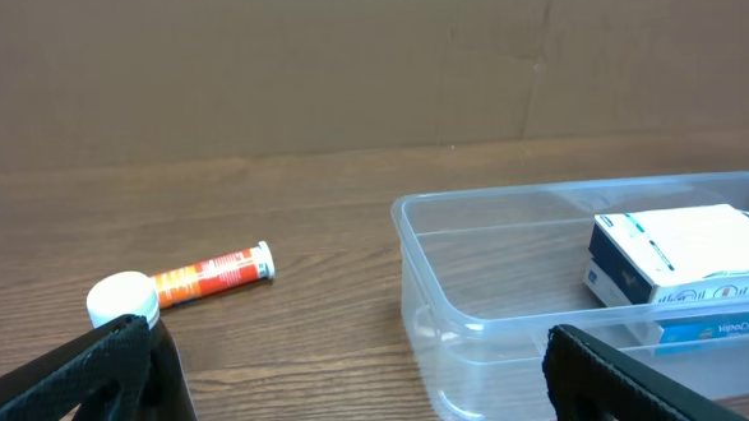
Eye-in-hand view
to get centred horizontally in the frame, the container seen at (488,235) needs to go left.
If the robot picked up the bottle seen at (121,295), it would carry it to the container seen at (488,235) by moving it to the right in the frame.
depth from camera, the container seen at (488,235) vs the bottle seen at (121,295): farther
